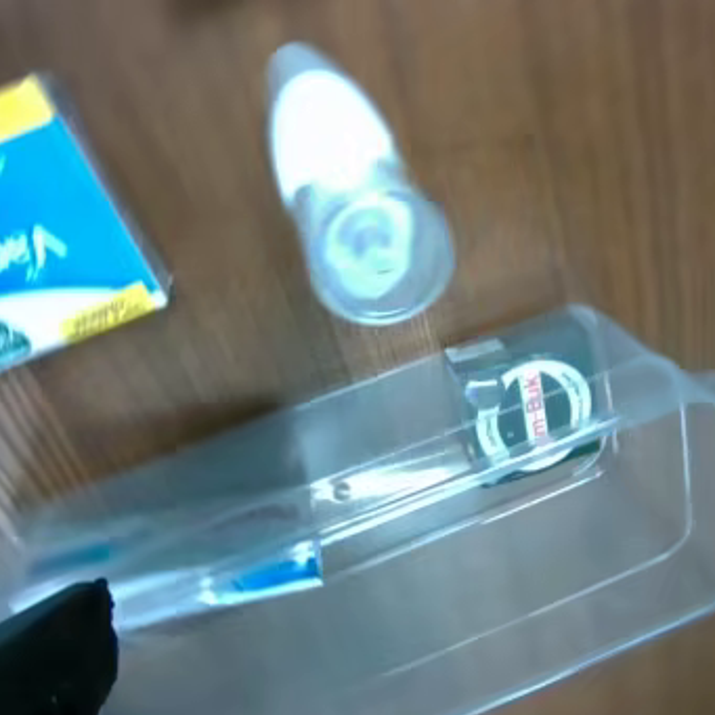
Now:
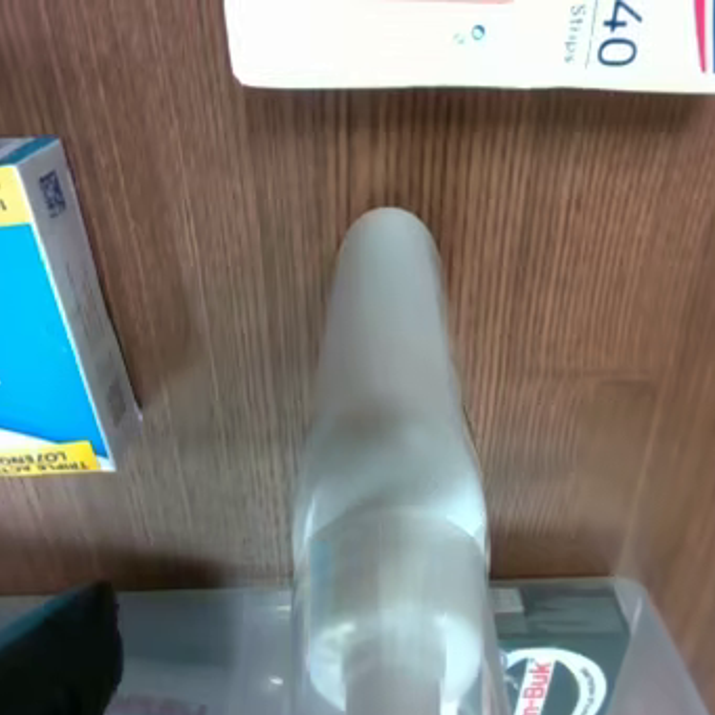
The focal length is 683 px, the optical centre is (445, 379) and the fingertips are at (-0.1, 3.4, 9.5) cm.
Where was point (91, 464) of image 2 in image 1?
[147, 303]
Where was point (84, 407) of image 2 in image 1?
[131, 252]
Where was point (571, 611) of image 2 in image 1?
[539, 335]
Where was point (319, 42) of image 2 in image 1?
out of view
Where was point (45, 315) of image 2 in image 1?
[84, 186]
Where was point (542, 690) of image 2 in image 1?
[539, 402]
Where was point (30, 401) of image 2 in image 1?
[93, 259]
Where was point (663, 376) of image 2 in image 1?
[532, 126]
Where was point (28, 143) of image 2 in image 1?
[32, 73]
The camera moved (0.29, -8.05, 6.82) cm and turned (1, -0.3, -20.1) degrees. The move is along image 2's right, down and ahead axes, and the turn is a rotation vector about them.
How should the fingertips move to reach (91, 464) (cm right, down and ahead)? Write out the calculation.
Match in image 1: (147, 303)
Lens distortion: small
Corrected for the turn = (147, 303) rotated by (-1, 0.3, 20.1) degrees = (194, 218)
Shift in y = 218 − 464 = -246 px
Pixels from centre = 218 − 379 = -161 px
Depth = (focal length × move down − pixels from centre × move ahead) / shift = (683 × (-8.05) − (-161) × 6.82) / (-246) = (-5498.15 − (-1098.02)) / (-246) = -4400.13 / (-246) = 17.9 cm
Right of the camera = (x − centre x) × depth / focal length = (91 − 445) × 17.9 / 683 = -9.3 cm
Down from the camera = (y − centre y) × depth / focal length = (464 − 379) × 17.9 / 683 = 2.2 cm
Offset = (right, down, depth) − fingertips = (-9.3, 2.2, 17.9) − (-0.1, 3.4, 9.5) = (-9.2, -1.2, 8.4) cm
Between the fingers? no
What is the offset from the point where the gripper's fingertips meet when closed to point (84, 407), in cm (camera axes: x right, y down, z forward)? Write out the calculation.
Match in image 1: (131, 252)
Lens distortion: small
Corrected for the turn = (131, 252) rotated by (-1, 0.3, 20.1) degrees = (197, 166)
Shift in y = 166 − 407 = -241 px
Pixels from centre = 166 − 379 = -213 px
Depth = (focal length × move down − pixels from centre × move ahead) / shift = (683 × (-8.05) − (-213) × 6.82) / (-241) = (-5498.15 − (-1452.66)) / (-241) = -4045.49 / (-241) = 16.8 cm
Right of the camera = (x − centre x) × depth / focal length = (84 − 445) × 16.8 / 683 = -8.9 cm
Down from the camera = (y − centre y) × depth / focal length = (407 − 379) × 16.8 / 683 = 0.7 cm
Offset = (right, down, depth) − fingertips = (-8.9, 0.7, 16.8) − (-0.1, 3.4, 9.5) = (-8.8, -2.7, 7.3) cm
Between the fingers? no
